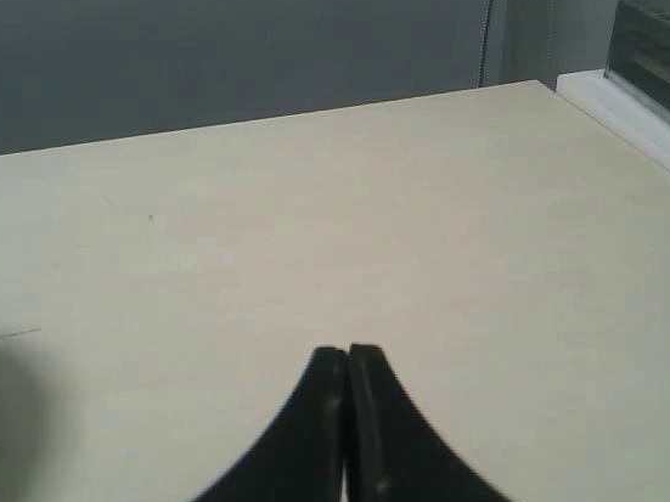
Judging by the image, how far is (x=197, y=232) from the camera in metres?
0.490

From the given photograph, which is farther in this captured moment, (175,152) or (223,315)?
(175,152)

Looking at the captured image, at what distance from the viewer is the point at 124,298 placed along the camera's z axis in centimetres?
43.0

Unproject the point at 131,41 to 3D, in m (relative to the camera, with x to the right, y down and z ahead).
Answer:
(-0.284, -0.293, 0.841)

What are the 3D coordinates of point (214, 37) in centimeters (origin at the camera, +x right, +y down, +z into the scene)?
(-17.2, -30.7, 85.7)

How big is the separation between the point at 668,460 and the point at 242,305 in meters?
0.263

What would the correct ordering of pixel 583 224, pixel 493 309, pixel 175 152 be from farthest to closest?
1. pixel 175 152
2. pixel 583 224
3. pixel 493 309

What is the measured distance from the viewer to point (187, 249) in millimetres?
472

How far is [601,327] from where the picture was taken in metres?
0.370

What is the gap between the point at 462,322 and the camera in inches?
15.08

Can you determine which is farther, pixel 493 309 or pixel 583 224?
pixel 583 224

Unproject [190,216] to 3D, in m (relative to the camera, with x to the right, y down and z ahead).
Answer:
(-0.123, -0.029, 0.512)

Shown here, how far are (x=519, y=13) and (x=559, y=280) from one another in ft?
2.287

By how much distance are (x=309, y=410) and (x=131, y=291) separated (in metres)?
0.373

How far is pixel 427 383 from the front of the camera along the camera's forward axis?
0.346 metres

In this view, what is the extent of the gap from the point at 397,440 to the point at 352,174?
1.569ft

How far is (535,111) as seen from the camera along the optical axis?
628mm

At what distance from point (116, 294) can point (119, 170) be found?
0.644 feet

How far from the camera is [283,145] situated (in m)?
0.610

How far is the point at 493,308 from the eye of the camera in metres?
0.392

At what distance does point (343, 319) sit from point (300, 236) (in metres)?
0.104

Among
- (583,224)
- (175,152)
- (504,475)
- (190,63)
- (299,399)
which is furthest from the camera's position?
(190,63)

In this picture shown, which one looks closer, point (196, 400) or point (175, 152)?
point (196, 400)
